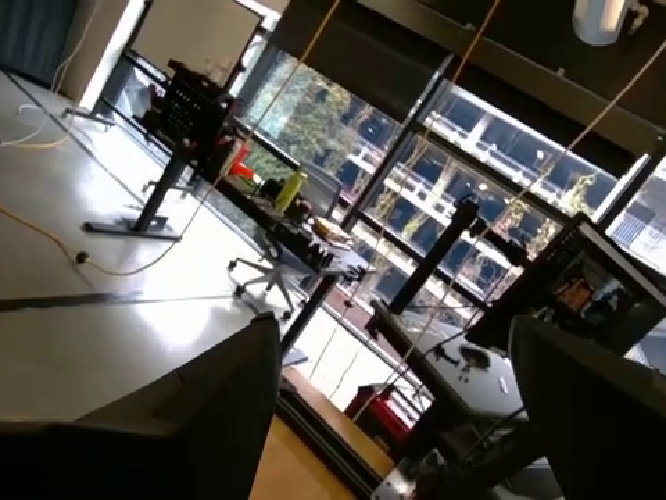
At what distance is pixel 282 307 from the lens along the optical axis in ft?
11.159

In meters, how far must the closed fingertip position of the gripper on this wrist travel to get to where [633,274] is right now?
1.193

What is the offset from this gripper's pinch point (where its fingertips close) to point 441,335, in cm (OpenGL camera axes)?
(30.1, -22.8, -118.0)

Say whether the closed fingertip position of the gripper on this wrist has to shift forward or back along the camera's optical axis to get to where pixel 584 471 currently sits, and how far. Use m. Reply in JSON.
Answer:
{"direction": "back", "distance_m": 0.034}

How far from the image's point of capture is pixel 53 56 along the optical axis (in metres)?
4.624

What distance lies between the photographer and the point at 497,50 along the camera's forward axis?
3.185 meters

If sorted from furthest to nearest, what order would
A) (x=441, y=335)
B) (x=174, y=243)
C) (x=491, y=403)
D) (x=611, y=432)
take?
(x=174, y=243)
(x=441, y=335)
(x=491, y=403)
(x=611, y=432)

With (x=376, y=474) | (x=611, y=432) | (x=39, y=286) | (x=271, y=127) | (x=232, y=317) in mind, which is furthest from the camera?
(x=271, y=127)

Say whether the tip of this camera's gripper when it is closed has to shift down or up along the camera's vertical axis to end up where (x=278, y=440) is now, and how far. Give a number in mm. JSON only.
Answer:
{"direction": "down", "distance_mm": 313}

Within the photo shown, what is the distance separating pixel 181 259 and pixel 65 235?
0.759 m

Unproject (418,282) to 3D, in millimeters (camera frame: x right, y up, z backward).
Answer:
(253, -97, -1319)

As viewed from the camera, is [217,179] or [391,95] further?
[391,95]

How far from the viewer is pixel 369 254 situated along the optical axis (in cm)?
363.8

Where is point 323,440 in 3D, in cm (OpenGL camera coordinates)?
(-1.7, -35.8, -84.0)

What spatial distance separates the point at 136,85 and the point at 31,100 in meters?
0.936

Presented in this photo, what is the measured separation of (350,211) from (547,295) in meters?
2.783

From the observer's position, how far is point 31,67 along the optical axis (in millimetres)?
4531

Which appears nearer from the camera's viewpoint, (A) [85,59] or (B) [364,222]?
(B) [364,222]

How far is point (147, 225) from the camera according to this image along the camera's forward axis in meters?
3.280

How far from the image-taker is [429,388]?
1070 mm

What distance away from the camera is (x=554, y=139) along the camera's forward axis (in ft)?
10.406

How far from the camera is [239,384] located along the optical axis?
0.077 meters

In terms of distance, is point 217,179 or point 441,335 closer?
point 441,335

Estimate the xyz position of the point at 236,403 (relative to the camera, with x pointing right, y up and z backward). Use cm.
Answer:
(-1.6, -2.6, -7.6)

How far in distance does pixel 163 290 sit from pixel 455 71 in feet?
8.622

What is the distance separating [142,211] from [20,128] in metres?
1.375

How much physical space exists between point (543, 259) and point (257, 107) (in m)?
3.546
